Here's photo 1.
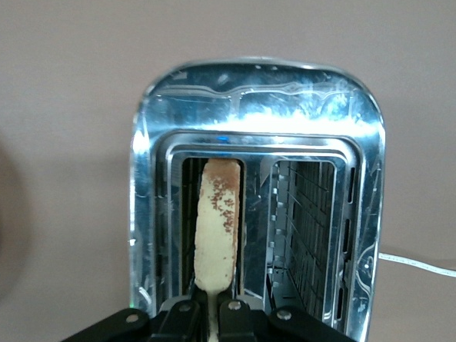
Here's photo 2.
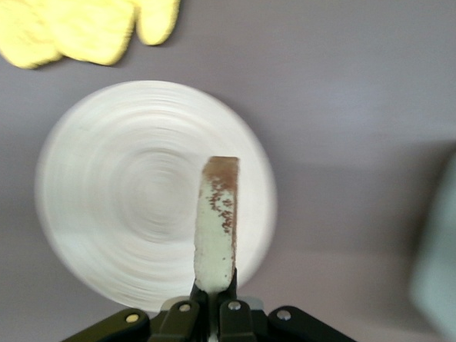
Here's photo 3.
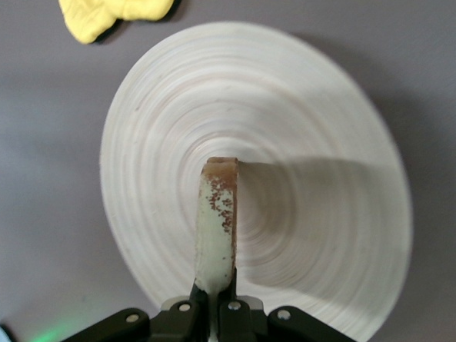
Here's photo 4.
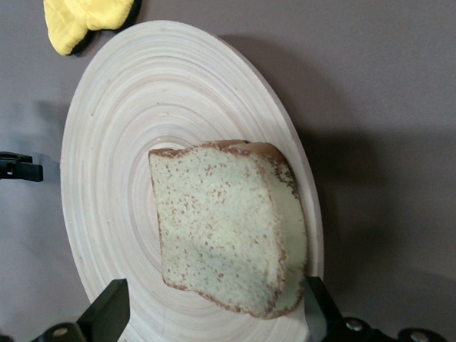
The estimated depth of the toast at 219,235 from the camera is 18.6 cm.
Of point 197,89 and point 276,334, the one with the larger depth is point 197,89.
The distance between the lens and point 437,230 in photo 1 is 35.2 cm.
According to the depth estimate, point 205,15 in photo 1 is 32.8 cm from the camera.
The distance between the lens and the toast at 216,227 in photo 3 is 12.8 cm.
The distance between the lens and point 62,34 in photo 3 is 38.3 cm.
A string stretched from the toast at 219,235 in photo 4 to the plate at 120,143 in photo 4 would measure 16.3 cm.
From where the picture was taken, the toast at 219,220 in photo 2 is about 12.9 cm away.
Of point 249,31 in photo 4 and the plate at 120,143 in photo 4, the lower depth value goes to point 249,31 in photo 4.
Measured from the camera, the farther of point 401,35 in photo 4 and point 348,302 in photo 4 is point 348,302 in photo 4.
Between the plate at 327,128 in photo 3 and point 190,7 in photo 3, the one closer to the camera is the plate at 327,128 in photo 3.
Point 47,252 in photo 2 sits 45.0 cm from the camera.
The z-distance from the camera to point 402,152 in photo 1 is 34.1 cm.
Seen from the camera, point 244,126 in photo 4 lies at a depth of 19.3 cm.
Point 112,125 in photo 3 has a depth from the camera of 30.8 cm.
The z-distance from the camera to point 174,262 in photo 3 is 32.7 cm.
